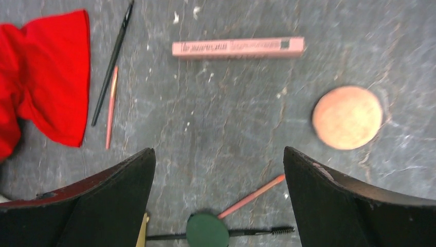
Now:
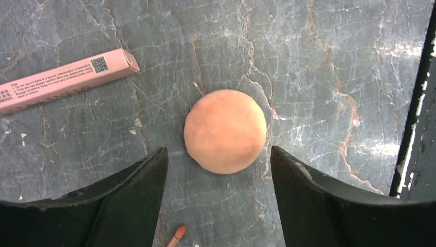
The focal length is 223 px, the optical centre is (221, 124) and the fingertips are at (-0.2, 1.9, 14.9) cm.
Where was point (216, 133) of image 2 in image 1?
[340, 115]
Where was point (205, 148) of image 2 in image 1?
[328, 123]
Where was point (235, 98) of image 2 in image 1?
[363, 95]
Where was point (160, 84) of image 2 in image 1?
[310, 69]
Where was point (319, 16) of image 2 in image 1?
out of view
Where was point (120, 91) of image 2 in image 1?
[281, 66]
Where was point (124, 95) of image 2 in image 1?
[283, 69]
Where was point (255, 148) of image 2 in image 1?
[364, 138]
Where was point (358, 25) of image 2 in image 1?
out of view
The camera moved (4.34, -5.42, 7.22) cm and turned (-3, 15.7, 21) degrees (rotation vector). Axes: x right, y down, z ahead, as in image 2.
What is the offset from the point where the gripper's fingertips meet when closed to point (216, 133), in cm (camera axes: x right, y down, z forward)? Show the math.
In image 1: (340, 115)
Lens distortion: small
Corrected for the turn = (340, 115) rotated by (3, -15.7, -21) degrees = (260, 77)
Disparity in y = 77 − 133 = -56 px
Pixels from centre = 77 − 124 = -47 px
Depth = (focal length × move down − pixels from centre × move ahead) / disparity = (223 × (-5.42) − (-47) × 7.22) / (-56) = (-1208.66 − (-339.34)) / (-56) = -869.32 / (-56) = 15.5 cm
Right of the camera = (x − centre x) × depth / focal length = (216 − 221) × 15.5 / 223 = -0.3 cm
Down from the camera = (y − centre y) × depth / focal length = (133 − 124) × 15.5 / 223 = 0.6 cm
From the fingertips = (right, down, depth) − fingertips = (-0.3, 0.6, 15.5) − (-0.2, 1.9, 14.9) = (-0.1, -1.3, 0.6) cm
Between the fingers? maybe
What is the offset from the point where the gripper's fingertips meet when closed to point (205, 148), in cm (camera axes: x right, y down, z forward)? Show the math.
In image 1: (328, 123)
Lens distortion: small
Corrected for the turn = (328, 123) rotated by (3, -15.7, -21) degrees = (253, 87)
Disparity in y = 87 − 148 = -61 px
Pixels from centre = 87 − 124 = -37 px
Depth = (focal length × move down − pixels from centre × move ahead) / disparity = (223 × (-5.42) − (-37) × 7.22) / (-61) = (-1208.66 − (-267.14)) / (-61) = -941.52 / (-61) = 15.4 cm
Right of the camera = (x − centre x) × depth / focal length = (205 − 221) × 15.4 / 223 = -1.1 cm
Down from the camera = (y − centre y) × depth / focal length = (148 − 124) × 15.4 / 223 = 1.7 cm
From the fingertips = (right, down, depth) − fingertips = (-1.1, 1.7, 15.4) − (-0.2, 1.9, 14.9) = (-0.9, -0.2, 0.5) cm
Between the fingers? yes
